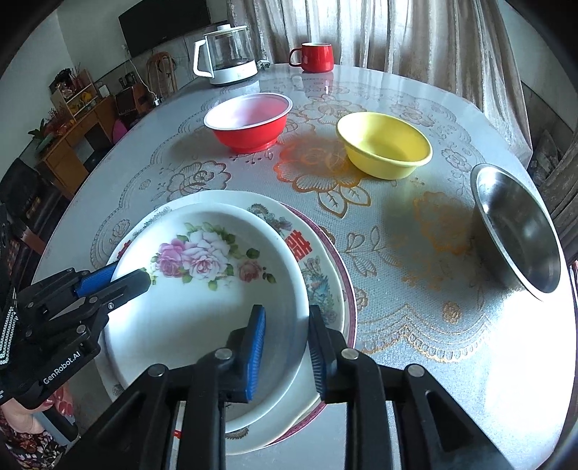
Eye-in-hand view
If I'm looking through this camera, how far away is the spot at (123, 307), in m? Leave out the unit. 0.134
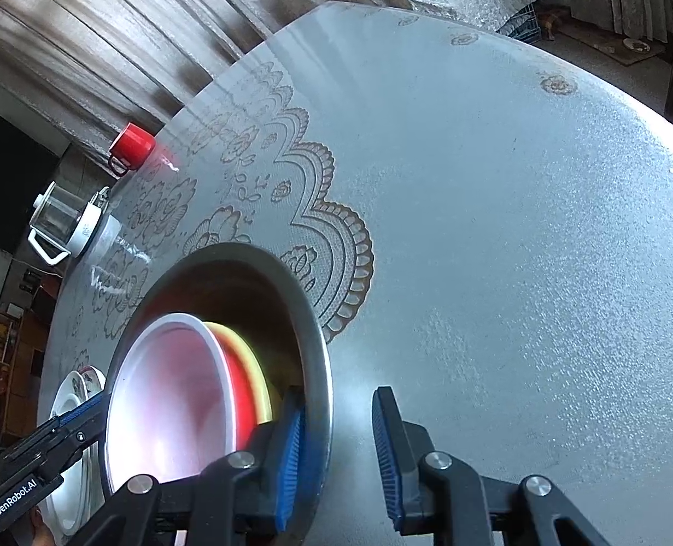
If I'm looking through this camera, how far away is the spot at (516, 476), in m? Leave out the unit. 0.094
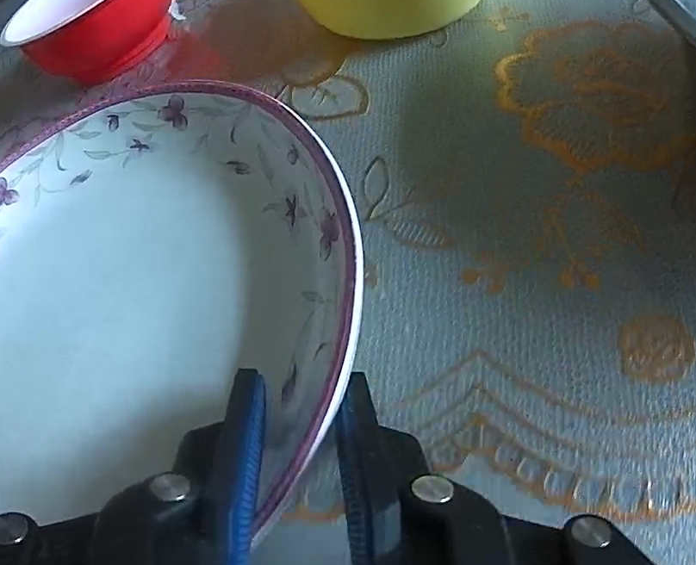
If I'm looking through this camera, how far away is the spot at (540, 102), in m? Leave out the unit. 0.176
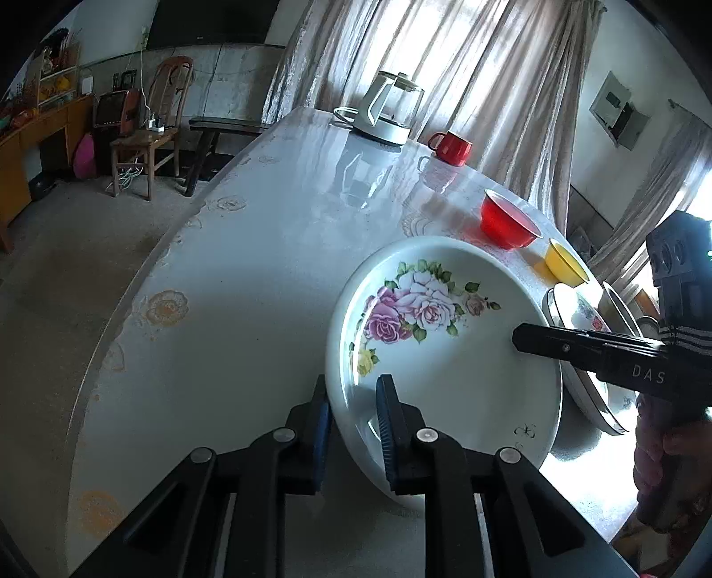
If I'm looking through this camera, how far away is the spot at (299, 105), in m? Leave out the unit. 1.403
